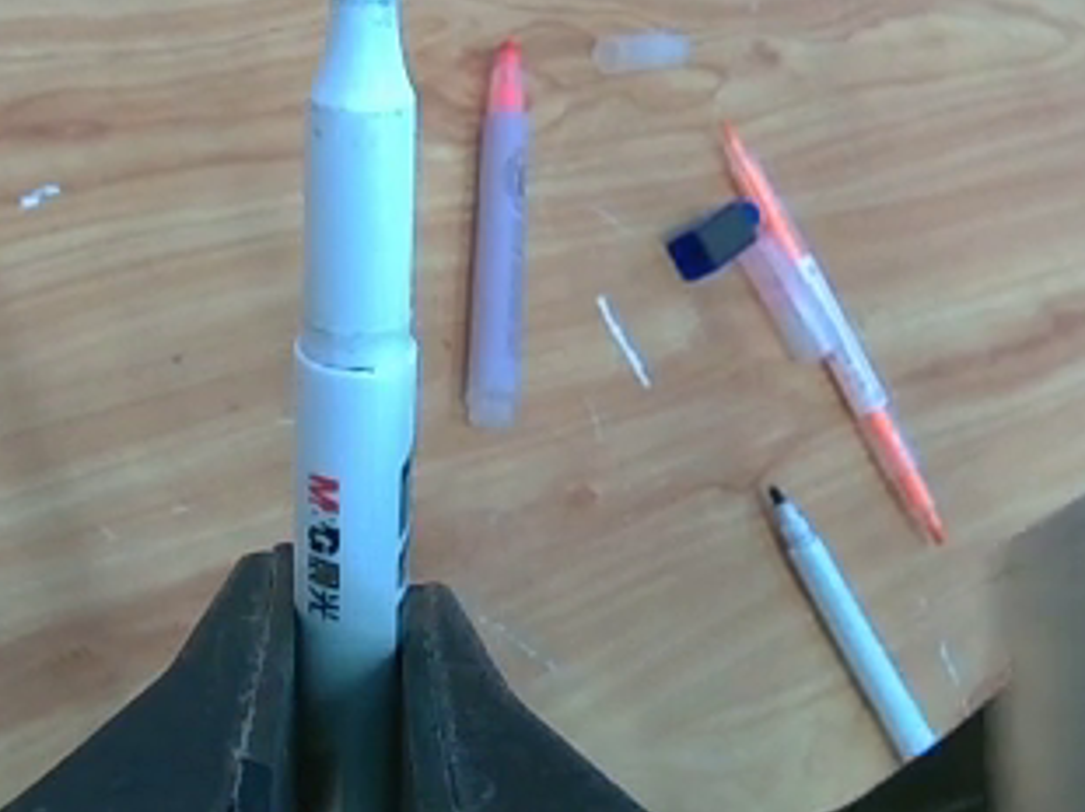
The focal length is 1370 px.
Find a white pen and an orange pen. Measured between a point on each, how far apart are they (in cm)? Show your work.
White pen: pixel (824, 586), depth ~ 35.8 cm
Orange pen: pixel (785, 278), depth ~ 38.4 cm
Difference in the image plane ~ 8.4 cm
Depth difference = 38.4 - 35.8 = 2.6 cm
Total distance = sqrt(difference in the image plane**2 + depth difference**2) = sqrt(8.4**2 + 2.6**2) = 8.8 cm
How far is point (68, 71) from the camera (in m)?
0.275
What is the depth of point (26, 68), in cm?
26.9
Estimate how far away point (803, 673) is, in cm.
35.4
